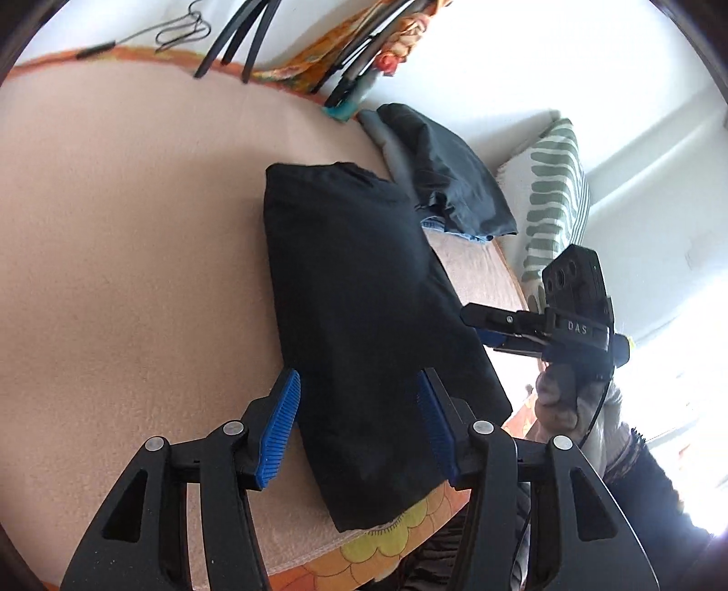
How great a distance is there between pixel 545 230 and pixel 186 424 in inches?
32.05

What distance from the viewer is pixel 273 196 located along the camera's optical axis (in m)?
0.192

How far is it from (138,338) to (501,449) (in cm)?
17.1

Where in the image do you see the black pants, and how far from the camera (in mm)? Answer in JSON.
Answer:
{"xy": [359, 309], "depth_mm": 186}

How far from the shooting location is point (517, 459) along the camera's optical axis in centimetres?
5.8

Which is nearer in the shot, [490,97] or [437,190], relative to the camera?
[437,190]

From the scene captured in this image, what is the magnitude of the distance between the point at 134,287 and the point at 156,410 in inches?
2.87

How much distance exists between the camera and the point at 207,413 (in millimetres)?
127

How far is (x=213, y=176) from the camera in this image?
197 millimetres

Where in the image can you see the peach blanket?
(113, 254)

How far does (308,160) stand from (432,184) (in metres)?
0.158

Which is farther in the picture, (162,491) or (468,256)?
(468,256)

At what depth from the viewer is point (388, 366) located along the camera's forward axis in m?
0.179

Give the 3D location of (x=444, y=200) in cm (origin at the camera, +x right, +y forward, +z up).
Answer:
(11.2, 33.4, 12.9)

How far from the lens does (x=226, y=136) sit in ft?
0.736

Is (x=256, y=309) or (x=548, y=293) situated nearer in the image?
(x=256, y=309)

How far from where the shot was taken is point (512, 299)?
0.522 m

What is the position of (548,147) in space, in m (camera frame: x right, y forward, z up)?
(0.534, 0.558, 0.429)

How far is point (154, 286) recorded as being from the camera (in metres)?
0.136

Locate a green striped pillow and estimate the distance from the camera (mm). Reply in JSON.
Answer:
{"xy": [554, 191], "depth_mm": 582}
